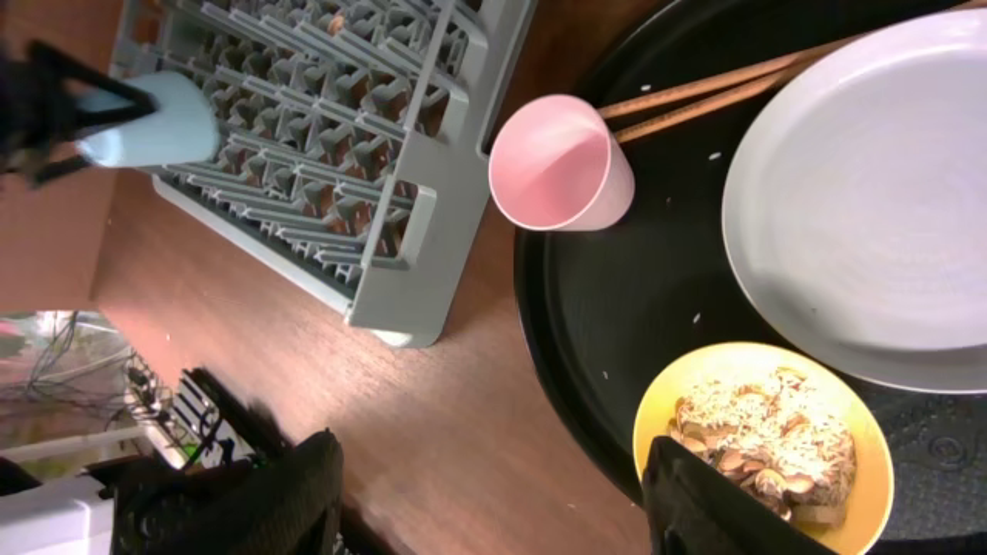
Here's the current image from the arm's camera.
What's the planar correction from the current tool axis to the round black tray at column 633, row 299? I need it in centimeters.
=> Right by 9.7 cm, down by 8.5 cm
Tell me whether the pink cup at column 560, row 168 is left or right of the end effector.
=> Right
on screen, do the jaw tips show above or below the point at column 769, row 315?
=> Below
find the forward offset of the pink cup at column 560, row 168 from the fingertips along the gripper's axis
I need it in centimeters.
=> 25.4 cm
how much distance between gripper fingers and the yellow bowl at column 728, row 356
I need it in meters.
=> 0.232 m
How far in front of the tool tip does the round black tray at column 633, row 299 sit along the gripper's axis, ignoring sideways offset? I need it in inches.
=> 9.2 in
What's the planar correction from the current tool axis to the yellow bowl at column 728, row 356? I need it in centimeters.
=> Right by 13.5 cm, down by 8.8 cm
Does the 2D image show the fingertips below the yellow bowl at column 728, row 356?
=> Yes
